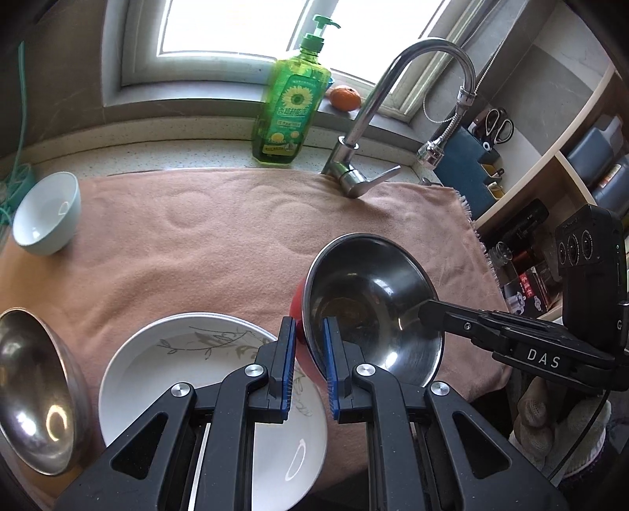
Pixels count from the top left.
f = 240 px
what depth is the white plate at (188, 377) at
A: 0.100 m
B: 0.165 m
B
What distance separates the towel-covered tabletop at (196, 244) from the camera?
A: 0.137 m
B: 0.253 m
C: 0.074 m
B
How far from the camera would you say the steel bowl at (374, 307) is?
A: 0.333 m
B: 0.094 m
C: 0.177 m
C
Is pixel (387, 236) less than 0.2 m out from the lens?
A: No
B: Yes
A
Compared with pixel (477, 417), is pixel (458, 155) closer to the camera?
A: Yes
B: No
B
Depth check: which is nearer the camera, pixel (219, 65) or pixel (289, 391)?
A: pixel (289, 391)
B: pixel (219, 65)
A
